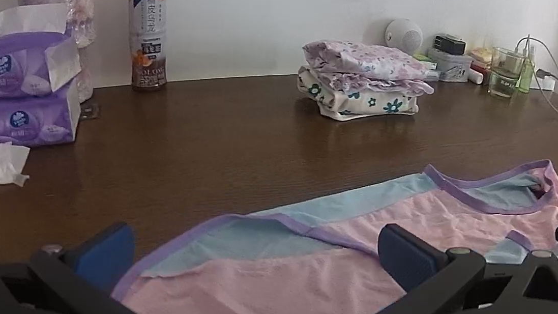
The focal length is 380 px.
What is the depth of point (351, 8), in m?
0.749
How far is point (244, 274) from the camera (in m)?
0.281
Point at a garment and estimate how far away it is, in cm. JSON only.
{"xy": [338, 105], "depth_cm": 54.6}
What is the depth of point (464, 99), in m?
0.702
